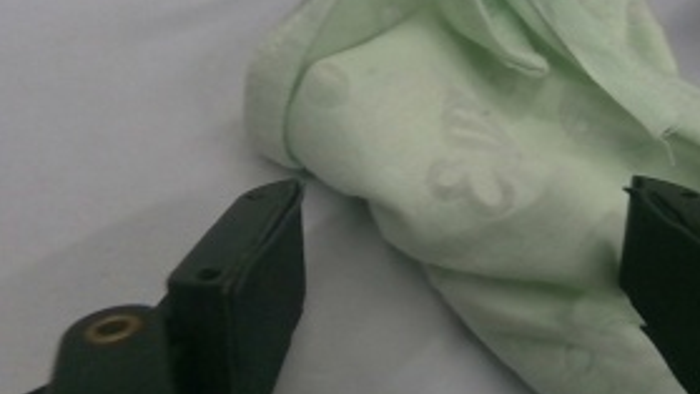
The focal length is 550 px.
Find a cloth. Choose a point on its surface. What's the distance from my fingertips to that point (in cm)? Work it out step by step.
Where the fingertips would meet: pixel (456, 222), depth ≈ 11.4 cm
Cloth: pixel (530, 186), depth ≈ 10.6 cm
Forward = object depth - fingertip depth = 10.6 - 11.4 = -0.8 cm
Right of the fingertips ≈ 1.4 cm
Down from the fingertips ≈ -0.7 cm
Straight-line distance = √(forward² + right² + down²) = √((-0.8)² + 1.4² + (-0.7)²) = 1.8 cm
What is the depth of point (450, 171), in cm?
10.6
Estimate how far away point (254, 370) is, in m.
0.069
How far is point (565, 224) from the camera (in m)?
0.102
